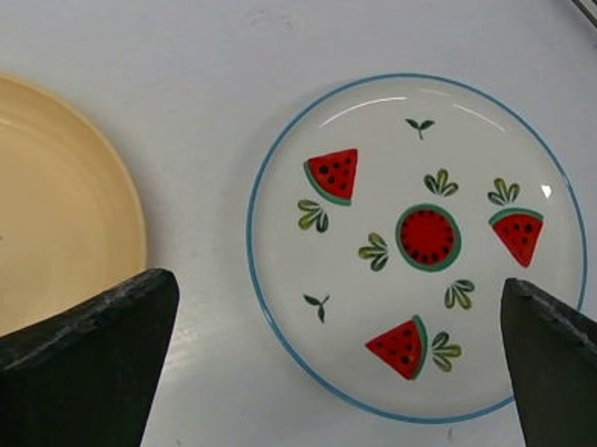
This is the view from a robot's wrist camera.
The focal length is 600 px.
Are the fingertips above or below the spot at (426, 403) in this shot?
above
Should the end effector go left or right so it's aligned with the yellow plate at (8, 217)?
left
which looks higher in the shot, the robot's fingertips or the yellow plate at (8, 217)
the yellow plate at (8, 217)
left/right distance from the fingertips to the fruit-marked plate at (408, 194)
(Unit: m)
right 0.034
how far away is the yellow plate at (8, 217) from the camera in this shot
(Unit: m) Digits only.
0.309
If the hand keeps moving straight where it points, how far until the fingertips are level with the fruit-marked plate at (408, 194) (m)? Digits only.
0.161
